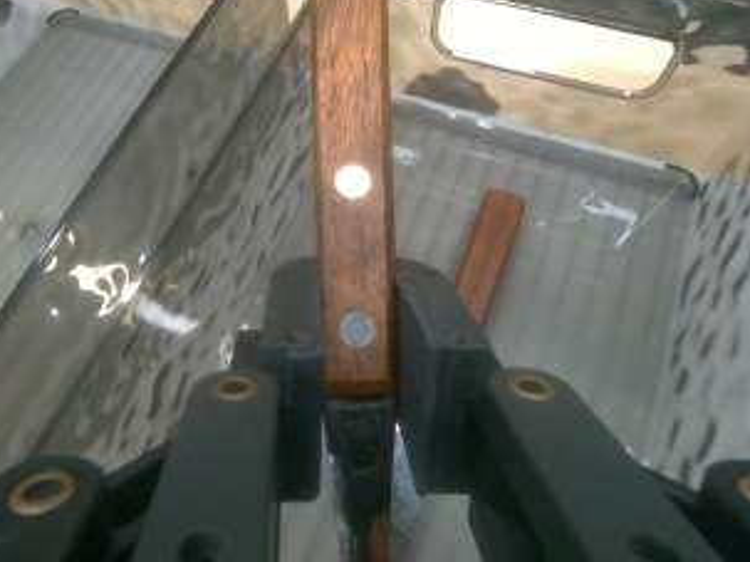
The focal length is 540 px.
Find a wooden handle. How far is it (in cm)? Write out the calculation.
Location: (355, 224)
Endpoints: (318, 182), (390, 180)
Size in pixels = √((390 − 318)² + (182 − 180)²) = 72 px
Real size ≈ 1.1 cm
Depth = focal length × real size / size in pixels = 540 × 1.1 / 72 = 8.2 cm
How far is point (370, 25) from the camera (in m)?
0.086
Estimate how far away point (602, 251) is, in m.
0.211
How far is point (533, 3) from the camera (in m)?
0.190
